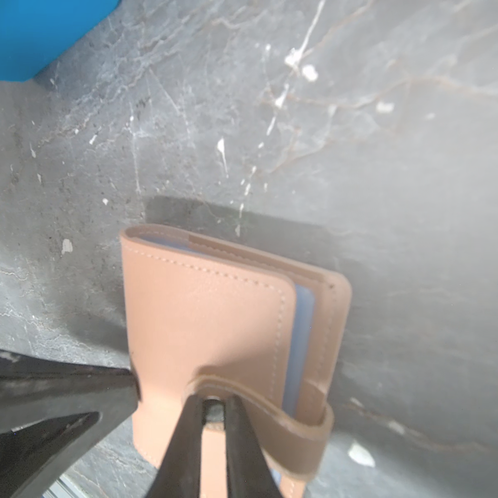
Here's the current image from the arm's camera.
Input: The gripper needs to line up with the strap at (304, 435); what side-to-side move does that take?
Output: Right: 27 mm
